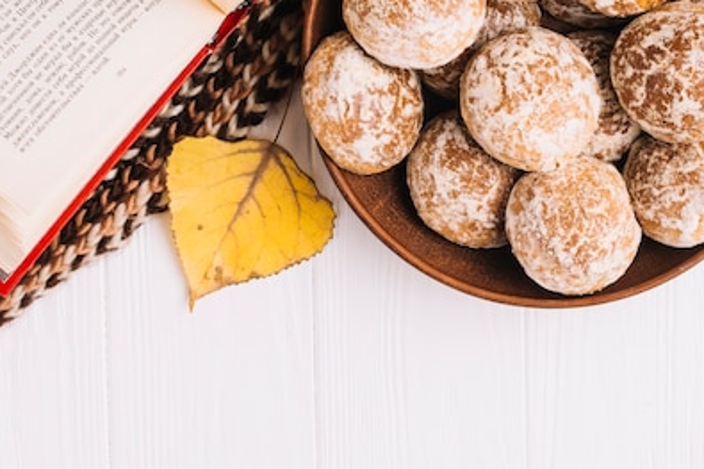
**Question:** How much is the width of the yellow autumn leaf at 241,211 in cm?
**Answer:** 6.8

